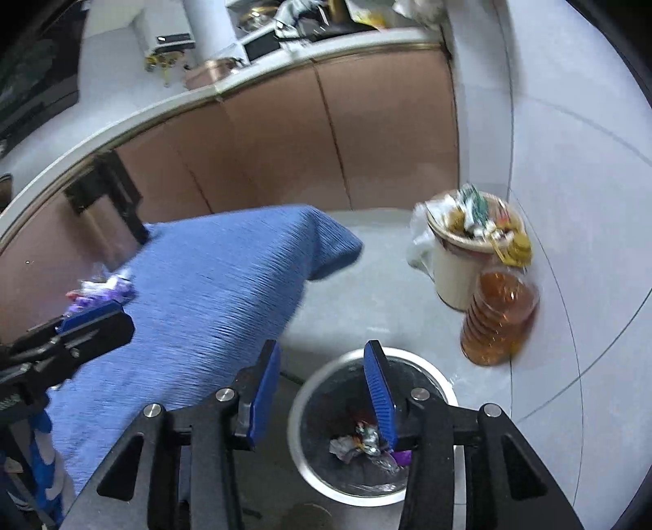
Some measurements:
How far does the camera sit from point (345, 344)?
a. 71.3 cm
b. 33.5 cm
a

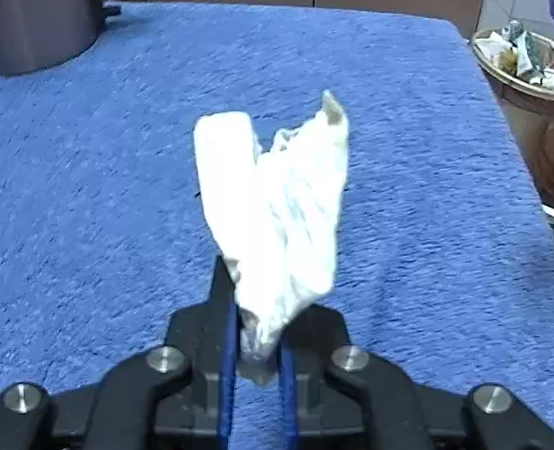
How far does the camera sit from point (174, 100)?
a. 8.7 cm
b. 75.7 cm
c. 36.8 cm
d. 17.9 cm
c

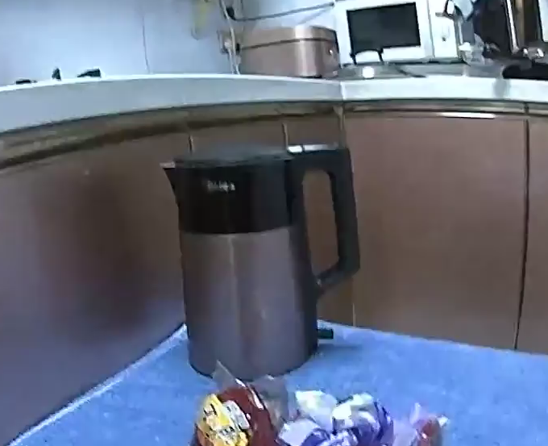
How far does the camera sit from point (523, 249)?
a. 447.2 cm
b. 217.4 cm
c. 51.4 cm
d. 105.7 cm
d

